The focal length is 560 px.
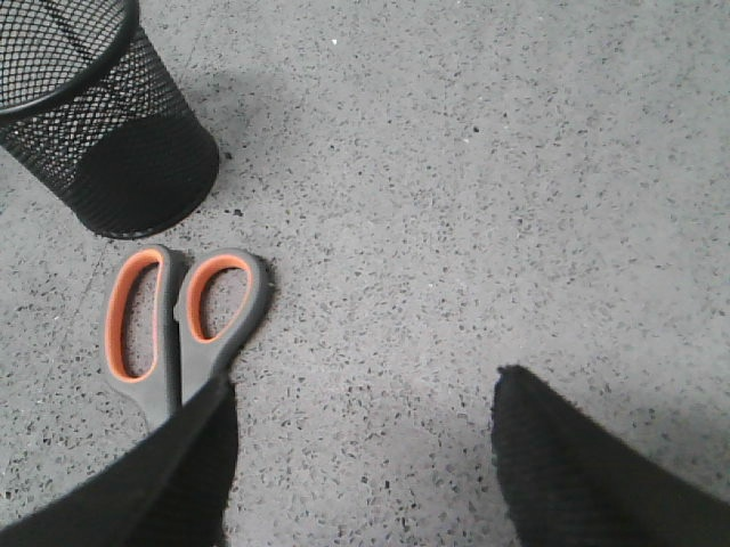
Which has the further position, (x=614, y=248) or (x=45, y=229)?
(x=45, y=229)

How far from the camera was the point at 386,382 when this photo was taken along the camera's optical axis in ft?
0.758

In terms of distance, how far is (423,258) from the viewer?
0.842 feet

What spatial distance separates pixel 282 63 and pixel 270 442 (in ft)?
0.731

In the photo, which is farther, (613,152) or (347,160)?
(347,160)

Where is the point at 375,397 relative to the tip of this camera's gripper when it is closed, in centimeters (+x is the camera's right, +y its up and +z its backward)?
(0.2, -2.4, -11.2)

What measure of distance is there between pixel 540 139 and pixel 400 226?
0.273ft

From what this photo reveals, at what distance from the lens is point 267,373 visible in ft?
0.792

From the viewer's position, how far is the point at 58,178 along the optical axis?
0.246 metres

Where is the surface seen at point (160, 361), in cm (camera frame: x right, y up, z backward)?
(-8.9, -4.3, -24.0)

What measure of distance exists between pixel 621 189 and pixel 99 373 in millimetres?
252

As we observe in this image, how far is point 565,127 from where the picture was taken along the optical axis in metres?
0.280

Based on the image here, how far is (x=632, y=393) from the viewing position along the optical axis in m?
0.214

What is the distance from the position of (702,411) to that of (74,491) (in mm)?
210

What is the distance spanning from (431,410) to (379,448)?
25 millimetres

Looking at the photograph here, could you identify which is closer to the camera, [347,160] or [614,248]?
[614,248]

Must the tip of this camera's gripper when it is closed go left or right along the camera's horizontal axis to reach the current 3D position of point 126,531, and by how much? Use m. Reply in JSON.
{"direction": "left", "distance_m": 0.028}

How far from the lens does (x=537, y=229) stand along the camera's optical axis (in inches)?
10.01

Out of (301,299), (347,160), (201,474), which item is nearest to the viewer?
(201,474)

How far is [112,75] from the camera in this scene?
21.7 centimetres

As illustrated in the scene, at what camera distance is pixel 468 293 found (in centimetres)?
24.4

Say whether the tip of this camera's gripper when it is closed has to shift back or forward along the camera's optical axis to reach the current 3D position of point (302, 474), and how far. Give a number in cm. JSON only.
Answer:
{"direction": "forward", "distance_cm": 10.2}

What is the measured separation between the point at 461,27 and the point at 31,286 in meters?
0.272

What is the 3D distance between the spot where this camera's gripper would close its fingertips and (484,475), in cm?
11.1

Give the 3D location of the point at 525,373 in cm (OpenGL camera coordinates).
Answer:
(3.1, -2.2, -11.0)

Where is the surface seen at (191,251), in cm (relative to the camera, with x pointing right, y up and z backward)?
(-8.9, 0.5, -28.0)

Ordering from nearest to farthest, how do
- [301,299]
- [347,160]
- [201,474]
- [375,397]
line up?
[201,474] → [375,397] → [301,299] → [347,160]
